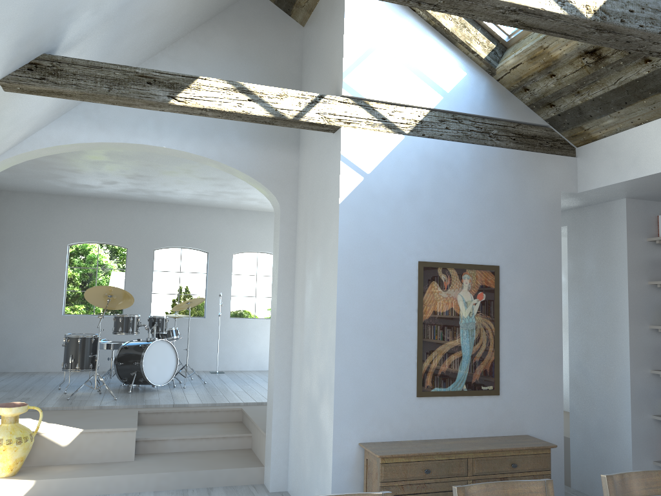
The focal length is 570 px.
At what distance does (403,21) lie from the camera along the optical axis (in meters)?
4.65

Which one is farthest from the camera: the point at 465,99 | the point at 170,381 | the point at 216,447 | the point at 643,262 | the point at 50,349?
the point at 50,349

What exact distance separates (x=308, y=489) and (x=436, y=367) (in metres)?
1.46

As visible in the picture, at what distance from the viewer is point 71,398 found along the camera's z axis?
6.96 meters

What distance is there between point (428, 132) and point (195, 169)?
12.6 feet

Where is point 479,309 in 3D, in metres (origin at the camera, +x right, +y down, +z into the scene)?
(1.21, 0.50, 4.63)

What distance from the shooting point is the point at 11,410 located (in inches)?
195

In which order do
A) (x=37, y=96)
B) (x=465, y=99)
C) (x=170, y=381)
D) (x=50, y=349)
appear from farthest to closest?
(x=50, y=349)
(x=170, y=381)
(x=465, y=99)
(x=37, y=96)

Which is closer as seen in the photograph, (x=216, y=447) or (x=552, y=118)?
(x=552, y=118)

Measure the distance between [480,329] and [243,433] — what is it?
301cm

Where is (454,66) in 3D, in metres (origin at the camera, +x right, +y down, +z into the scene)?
(1.03, -1.51, 4.77)

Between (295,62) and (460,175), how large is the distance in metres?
2.14

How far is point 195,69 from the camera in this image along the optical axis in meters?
5.38

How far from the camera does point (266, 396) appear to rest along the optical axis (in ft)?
24.7

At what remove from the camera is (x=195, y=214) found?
10.3 metres

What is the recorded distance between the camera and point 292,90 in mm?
4327

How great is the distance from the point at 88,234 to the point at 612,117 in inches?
326

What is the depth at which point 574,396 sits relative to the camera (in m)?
5.68

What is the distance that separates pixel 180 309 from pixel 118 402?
6.59 ft

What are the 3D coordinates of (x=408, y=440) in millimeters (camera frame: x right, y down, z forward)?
(591, 1459, 4349)

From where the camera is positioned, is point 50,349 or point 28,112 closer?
point 28,112

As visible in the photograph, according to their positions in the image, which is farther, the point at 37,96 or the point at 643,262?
the point at 643,262

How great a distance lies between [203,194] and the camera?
30.2ft
